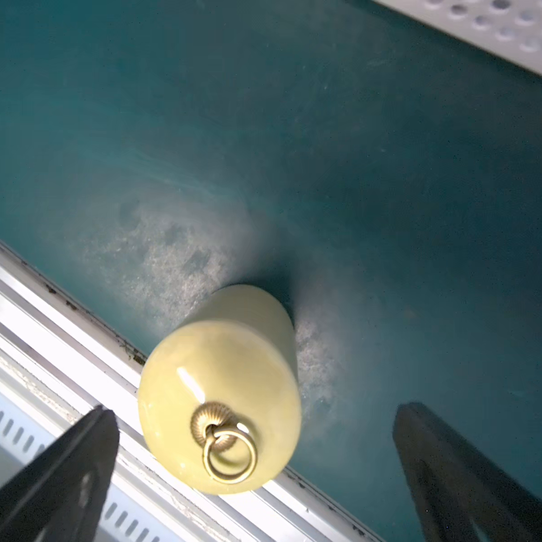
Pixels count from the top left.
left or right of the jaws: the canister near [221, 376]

Left.

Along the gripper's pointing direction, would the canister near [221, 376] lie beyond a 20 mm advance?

yes

